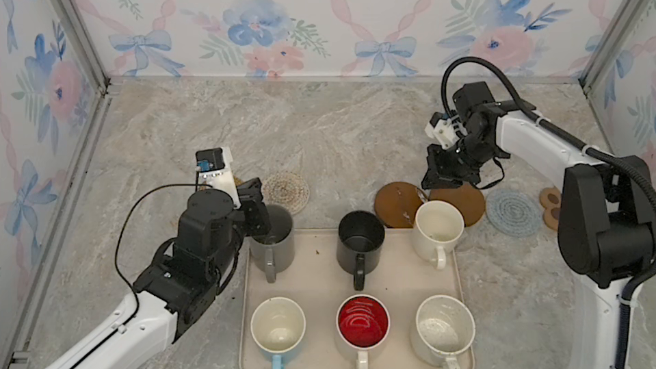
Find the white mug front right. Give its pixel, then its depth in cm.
(444, 326), 85.3 cm
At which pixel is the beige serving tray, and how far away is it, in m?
(403, 279), 0.918 m
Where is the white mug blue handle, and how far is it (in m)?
(278, 326), 0.844 m
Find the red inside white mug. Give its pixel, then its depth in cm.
(363, 320), 85.4 cm
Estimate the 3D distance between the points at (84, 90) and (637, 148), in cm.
124.9
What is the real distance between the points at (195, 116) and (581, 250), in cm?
83.7
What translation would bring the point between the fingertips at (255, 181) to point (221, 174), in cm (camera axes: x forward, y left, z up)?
-10.8, 3.6, 2.0
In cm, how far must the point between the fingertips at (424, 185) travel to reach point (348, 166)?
16.5
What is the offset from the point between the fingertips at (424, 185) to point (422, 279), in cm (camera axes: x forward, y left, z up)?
-8.6, 2.2, -15.9
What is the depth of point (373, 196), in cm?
102.8
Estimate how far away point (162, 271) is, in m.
0.621
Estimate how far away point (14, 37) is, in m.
0.929
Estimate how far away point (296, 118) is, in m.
1.161
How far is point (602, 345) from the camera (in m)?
0.618
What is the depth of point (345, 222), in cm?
88.4
